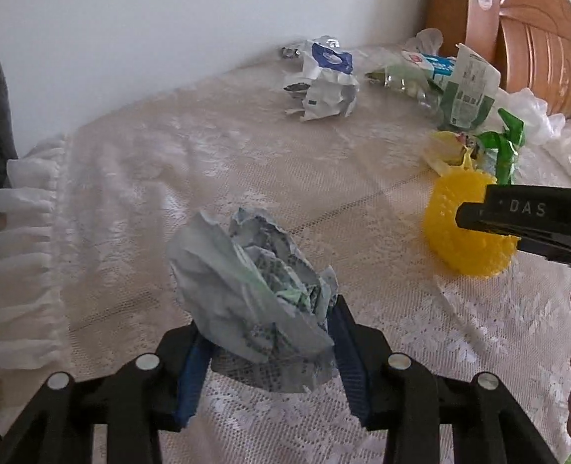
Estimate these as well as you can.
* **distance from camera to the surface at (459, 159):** 9 inches
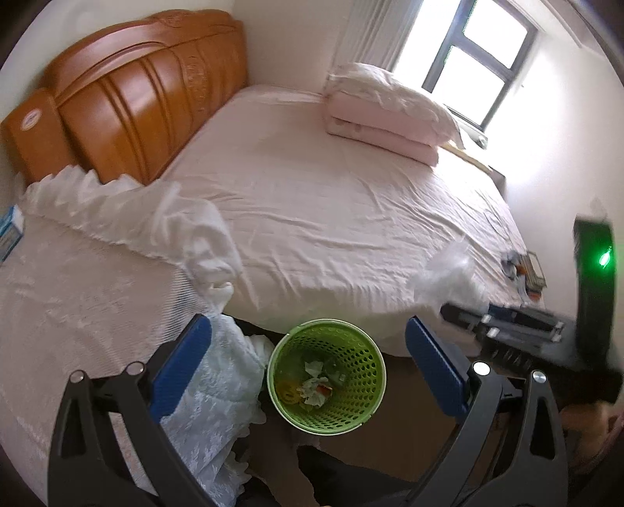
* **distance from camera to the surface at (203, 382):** 11 inches
